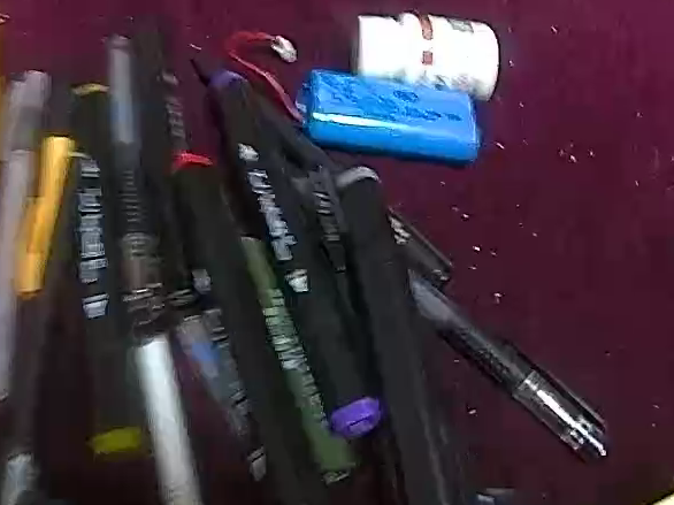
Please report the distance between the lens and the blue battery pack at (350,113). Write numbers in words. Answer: Twenty-five centimetres
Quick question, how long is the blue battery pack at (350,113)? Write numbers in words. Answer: Seven centimetres
